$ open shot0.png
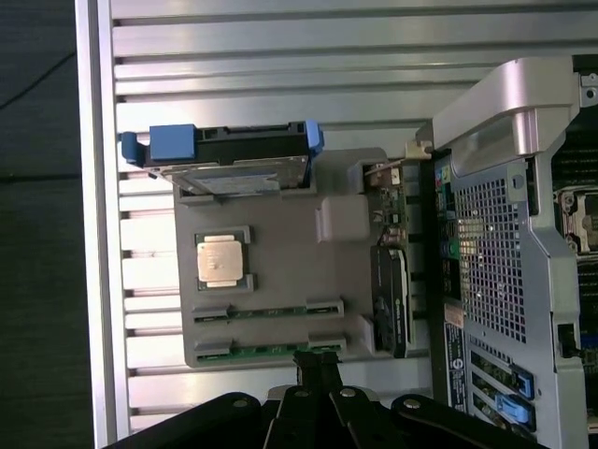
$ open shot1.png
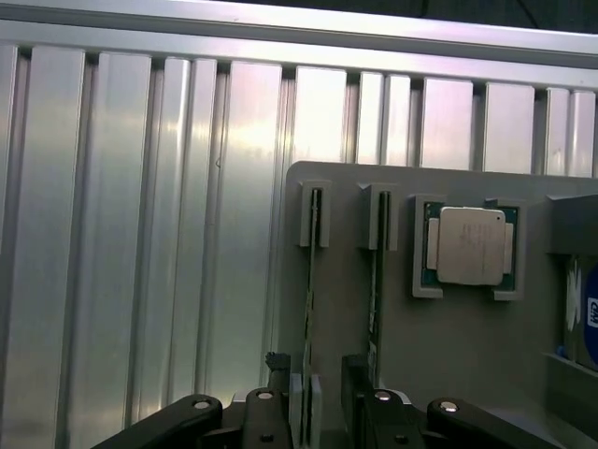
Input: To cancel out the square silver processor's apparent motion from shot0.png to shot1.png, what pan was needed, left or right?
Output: right
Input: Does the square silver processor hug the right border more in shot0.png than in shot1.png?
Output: no
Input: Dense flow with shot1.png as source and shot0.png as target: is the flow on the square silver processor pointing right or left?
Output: left
